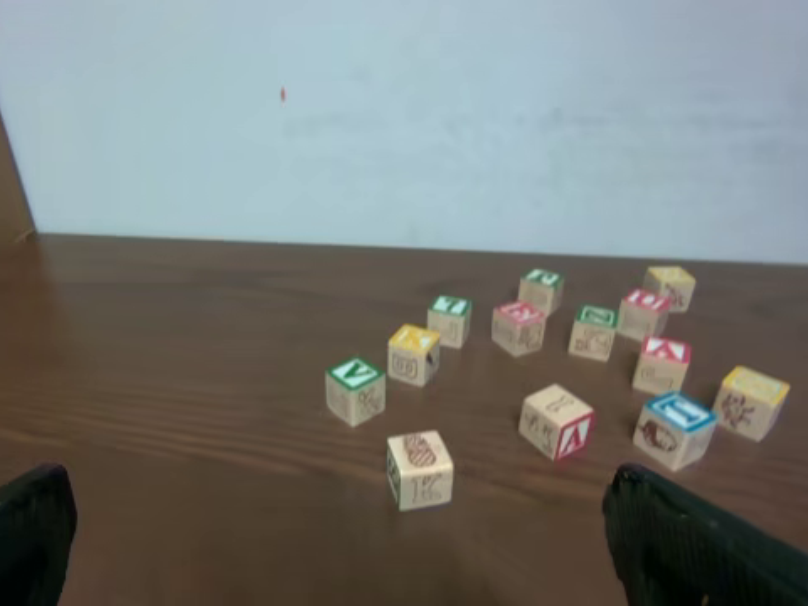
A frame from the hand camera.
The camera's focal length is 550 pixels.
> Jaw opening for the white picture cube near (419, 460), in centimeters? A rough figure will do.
4 centimeters
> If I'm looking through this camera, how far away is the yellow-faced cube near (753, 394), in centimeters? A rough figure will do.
34 centimeters
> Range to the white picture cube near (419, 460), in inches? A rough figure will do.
12 inches
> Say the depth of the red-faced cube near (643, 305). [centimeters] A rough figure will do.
44 centimeters
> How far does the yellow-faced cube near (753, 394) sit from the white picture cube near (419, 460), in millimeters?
218 millimeters
